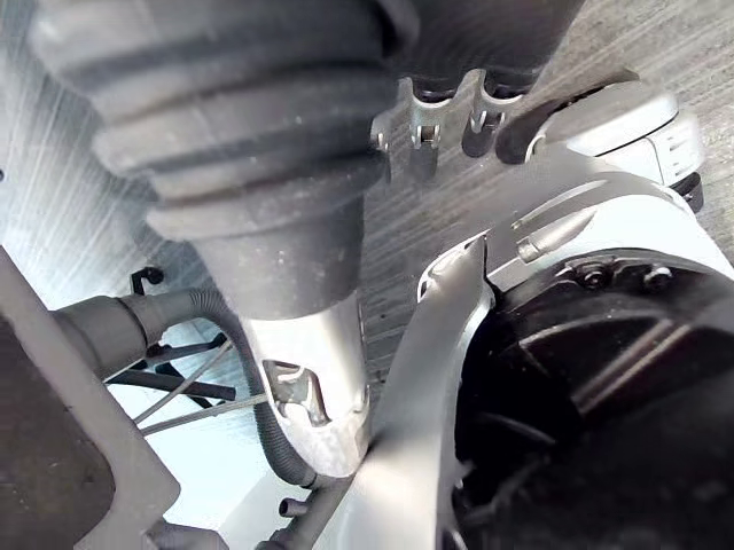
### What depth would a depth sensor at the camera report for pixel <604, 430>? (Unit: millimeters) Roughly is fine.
82 millimeters.

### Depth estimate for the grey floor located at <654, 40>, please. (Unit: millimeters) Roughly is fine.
421 millimeters.

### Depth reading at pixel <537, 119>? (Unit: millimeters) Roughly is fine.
498 millimeters.

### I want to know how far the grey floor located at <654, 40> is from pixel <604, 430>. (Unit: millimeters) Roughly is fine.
569 millimeters.

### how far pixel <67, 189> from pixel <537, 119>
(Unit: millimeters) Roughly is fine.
1298 millimeters.

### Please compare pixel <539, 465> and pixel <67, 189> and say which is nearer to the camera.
Pixel <539, 465>.

